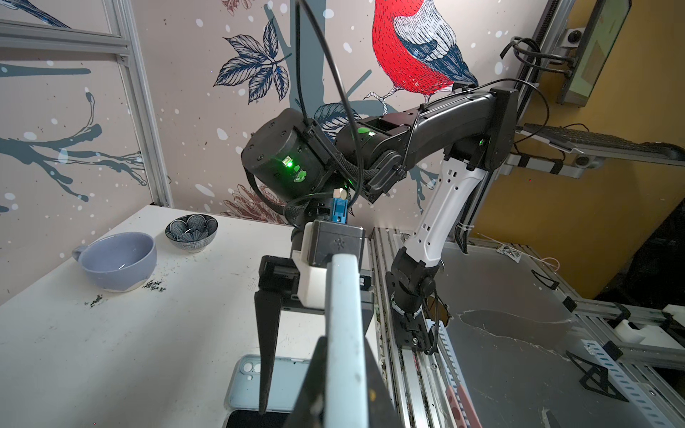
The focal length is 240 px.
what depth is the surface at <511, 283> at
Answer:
70 cm.
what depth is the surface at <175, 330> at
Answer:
45 cm.
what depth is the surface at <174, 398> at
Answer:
36 cm.
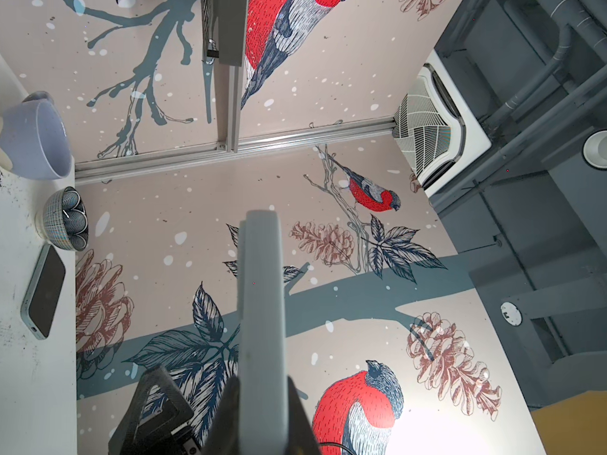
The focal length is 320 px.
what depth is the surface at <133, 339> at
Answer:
68 cm.
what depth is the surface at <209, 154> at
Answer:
87 cm.
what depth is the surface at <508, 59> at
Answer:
218 cm.
